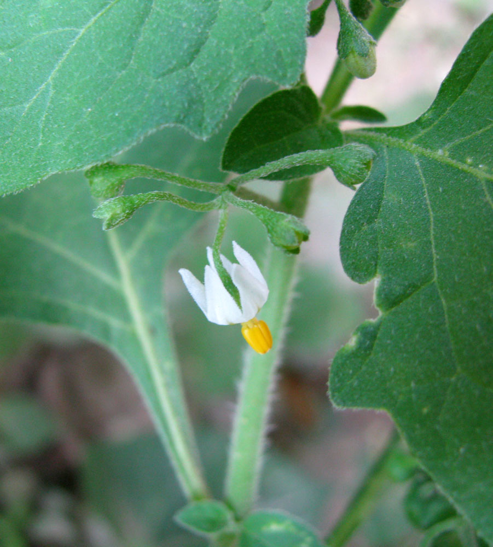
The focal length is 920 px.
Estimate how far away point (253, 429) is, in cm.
9.2
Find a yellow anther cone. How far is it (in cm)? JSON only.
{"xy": [257, 335], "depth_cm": 7.1}
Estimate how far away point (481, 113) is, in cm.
6.9
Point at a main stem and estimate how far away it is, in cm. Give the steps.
Position in the image: (262, 370)
Edge pixels: (235, 512), (298, 181)
Apparent size = √((298 - 235)² + (512 - 181)²) = 337 px
Real size ≈ 3.3 cm
Distance = focal length × real size / apparent size = 920 × 3.3 / 337 = 9.0 cm
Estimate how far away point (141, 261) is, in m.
0.106
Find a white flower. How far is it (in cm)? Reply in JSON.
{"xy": [220, 296], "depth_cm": 6.8}
